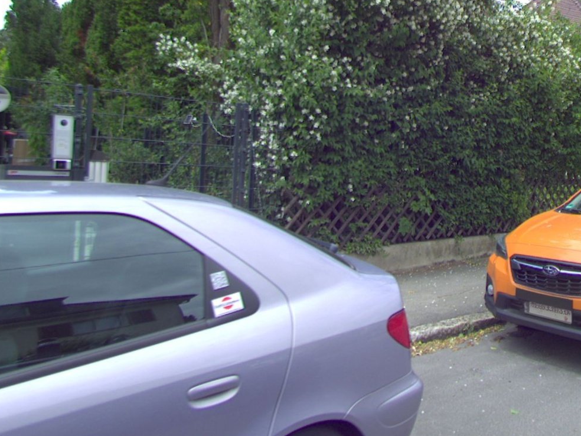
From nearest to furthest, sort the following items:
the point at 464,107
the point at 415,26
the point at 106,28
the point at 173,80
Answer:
the point at 415,26
the point at 464,107
the point at 173,80
the point at 106,28

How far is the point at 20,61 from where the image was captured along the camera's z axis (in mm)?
20047

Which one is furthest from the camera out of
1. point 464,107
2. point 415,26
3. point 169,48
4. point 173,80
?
point 173,80

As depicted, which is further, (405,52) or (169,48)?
(169,48)

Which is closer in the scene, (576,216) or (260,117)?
(576,216)

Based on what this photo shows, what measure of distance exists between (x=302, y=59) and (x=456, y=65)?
2.24m

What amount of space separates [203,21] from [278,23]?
9.07 feet

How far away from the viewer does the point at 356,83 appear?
6311 millimetres

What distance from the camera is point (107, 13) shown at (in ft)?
37.4

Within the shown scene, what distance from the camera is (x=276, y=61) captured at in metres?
6.25

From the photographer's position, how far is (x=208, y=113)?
26.5 feet

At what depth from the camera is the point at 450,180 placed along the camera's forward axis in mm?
7477

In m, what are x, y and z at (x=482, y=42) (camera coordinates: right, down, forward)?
(2.48, -2.19, 7.21)

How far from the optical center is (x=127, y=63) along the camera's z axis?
430 inches

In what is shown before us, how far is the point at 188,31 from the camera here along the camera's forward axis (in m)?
8.45

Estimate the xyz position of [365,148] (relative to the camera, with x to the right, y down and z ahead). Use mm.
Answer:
(858, -760, 6633)

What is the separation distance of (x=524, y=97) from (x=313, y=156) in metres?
3.31

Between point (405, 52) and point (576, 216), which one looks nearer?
point (576, 216)

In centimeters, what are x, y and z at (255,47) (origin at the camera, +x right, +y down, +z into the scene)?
(-40, -187, 667)

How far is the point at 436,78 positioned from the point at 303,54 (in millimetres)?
1818

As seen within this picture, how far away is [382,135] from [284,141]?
1.23 m

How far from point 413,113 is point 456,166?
122 cm

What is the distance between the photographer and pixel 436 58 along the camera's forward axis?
6856 mm
